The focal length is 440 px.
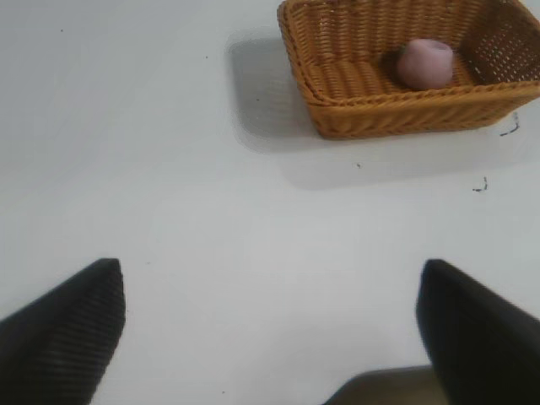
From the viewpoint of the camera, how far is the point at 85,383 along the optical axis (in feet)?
0.34

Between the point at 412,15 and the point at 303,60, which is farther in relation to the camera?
the point at 412,15

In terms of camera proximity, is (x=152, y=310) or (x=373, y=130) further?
(x=373, y=130)

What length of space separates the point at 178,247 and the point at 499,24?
15.90 inches

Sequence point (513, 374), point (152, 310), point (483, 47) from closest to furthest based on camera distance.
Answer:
point (513, 374) < point (152, 310) < point (483, 47)

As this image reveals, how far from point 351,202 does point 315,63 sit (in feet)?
0.62

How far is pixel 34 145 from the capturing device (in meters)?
0.43

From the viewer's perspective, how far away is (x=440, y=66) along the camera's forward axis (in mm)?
452

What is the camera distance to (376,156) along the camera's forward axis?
42.7 cm

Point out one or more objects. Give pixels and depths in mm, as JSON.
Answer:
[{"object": "table", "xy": [170, 169], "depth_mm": 414}]

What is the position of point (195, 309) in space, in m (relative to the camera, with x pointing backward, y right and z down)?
(-0.336, -0.061, 0.091)

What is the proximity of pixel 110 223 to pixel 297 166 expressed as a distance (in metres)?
0.18

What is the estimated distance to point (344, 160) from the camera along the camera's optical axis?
42.4cm

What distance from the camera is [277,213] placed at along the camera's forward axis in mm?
387

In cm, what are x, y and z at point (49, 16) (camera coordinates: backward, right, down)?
(-54.7, -28.1, -21.8)

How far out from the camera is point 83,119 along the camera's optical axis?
1.474 ft

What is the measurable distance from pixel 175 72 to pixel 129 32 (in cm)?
9.5

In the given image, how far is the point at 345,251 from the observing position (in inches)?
14.41
